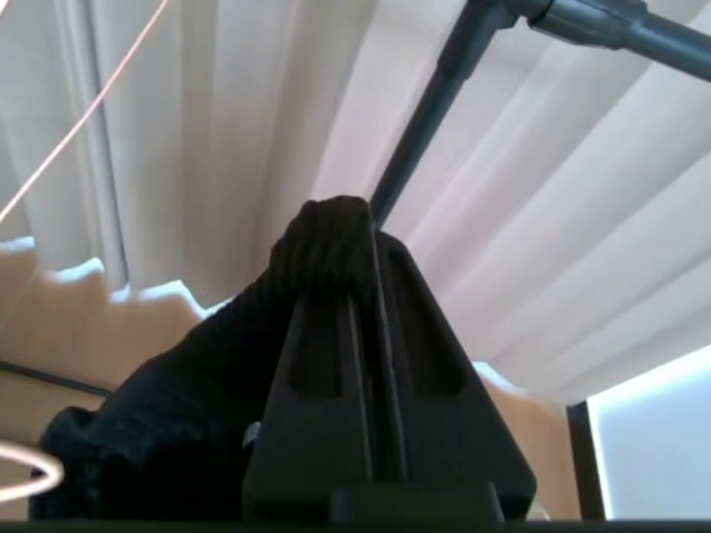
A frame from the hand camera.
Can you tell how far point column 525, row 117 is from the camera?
Roughly 813 millimeters
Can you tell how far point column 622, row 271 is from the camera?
Roughly 1076 millimeters
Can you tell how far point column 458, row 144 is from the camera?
Roughly 875 millimeters
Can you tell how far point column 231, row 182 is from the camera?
Roughly 1007 millimeters
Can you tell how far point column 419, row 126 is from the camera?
Roughly 323 millimeters
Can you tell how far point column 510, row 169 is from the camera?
Roughly 901 millimeters
